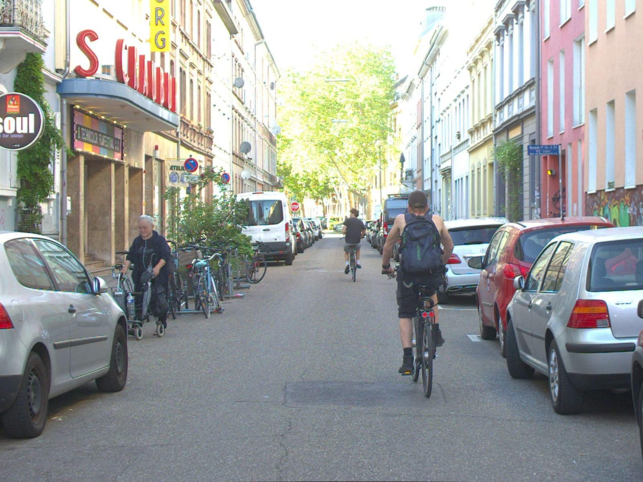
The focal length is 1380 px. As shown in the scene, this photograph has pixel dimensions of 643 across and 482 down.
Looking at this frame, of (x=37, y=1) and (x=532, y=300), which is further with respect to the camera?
(x=37, y=1)

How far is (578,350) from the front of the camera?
10483 mm

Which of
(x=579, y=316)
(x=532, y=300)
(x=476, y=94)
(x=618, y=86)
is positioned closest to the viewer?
(x=579, y=316)

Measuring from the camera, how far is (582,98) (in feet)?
111

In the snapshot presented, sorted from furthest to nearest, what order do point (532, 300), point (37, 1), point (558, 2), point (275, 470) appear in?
point (558, 2), point (37, 1), point (532, 300), point (275, 470)

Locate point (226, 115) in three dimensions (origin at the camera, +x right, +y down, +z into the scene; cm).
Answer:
(-460, -608, 6693)

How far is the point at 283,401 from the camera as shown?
11.6m

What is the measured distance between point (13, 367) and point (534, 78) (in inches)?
1429

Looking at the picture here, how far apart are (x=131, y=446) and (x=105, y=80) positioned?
82.1 ft

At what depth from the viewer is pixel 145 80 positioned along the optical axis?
33012 millimetres

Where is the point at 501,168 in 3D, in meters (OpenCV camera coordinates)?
(6.99, -2.81, 53.39)

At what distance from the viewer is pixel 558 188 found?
38658 millimetres

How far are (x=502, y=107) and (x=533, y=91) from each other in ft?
33.1

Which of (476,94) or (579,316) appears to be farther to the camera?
(476,94)

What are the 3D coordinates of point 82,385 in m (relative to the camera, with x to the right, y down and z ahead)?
(-1.89, 1.14, 10.98)

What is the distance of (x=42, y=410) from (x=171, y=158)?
37584 mm

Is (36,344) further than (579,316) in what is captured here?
No

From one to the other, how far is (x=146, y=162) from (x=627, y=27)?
1727 centimetres

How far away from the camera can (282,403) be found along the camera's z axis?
11.6m

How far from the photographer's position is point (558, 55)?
37999mm

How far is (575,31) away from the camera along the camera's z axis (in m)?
35.0

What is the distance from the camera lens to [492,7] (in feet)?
186

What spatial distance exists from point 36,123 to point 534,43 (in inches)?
938
